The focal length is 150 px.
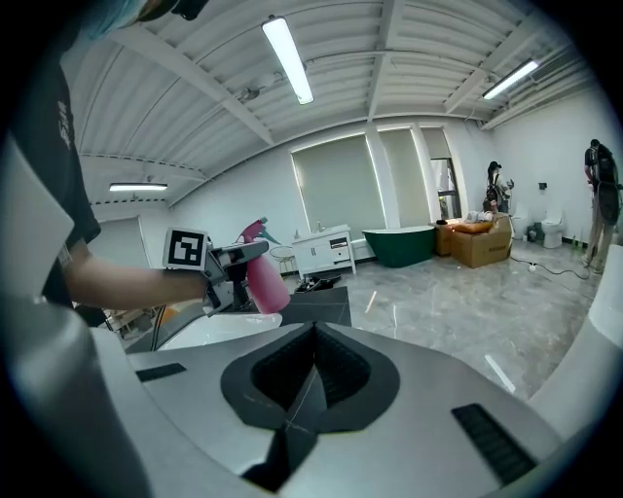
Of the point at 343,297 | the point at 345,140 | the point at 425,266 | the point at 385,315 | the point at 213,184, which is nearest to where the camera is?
the point at 343,297

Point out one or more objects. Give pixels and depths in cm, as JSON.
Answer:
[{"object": "bottle", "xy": [264, 280], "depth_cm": 30.3}]

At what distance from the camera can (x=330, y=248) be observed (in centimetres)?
247.6

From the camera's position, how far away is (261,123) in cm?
197.9

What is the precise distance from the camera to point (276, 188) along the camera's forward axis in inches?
114.88

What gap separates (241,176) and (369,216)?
9.634ft

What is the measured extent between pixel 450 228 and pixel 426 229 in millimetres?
391

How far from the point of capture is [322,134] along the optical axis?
252.5 cm

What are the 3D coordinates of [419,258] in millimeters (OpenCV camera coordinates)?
(1755, 143, 2138)

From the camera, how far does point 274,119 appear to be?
6.520 ft

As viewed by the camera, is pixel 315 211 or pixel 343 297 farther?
pixel 315 211

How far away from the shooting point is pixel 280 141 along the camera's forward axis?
8.037 feet

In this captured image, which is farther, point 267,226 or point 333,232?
point 267,226

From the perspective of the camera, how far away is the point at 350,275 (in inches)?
97.23

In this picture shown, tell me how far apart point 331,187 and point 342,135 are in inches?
43.32

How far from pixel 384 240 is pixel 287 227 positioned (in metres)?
1.931

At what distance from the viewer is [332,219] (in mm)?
2981

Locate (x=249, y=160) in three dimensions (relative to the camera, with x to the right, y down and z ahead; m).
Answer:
(-1.424, -1.985, 2.843)
